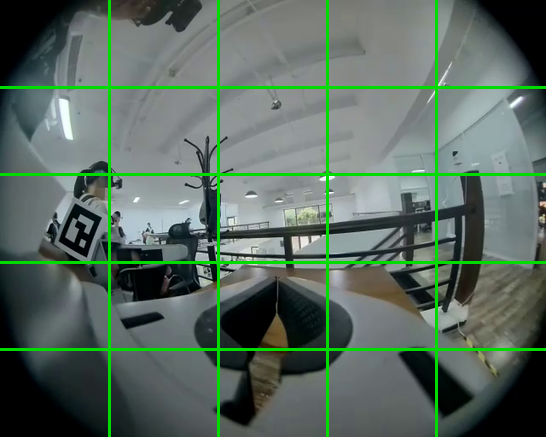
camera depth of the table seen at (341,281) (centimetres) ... 59
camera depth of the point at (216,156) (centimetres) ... 416
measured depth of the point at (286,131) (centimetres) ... 341
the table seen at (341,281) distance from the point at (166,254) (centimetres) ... 73
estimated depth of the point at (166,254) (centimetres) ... 15
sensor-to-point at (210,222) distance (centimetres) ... 74
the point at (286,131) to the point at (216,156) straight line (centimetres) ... 259
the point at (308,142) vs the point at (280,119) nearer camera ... point at (280,119)
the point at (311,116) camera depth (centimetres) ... 286
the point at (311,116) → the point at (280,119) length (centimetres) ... 85
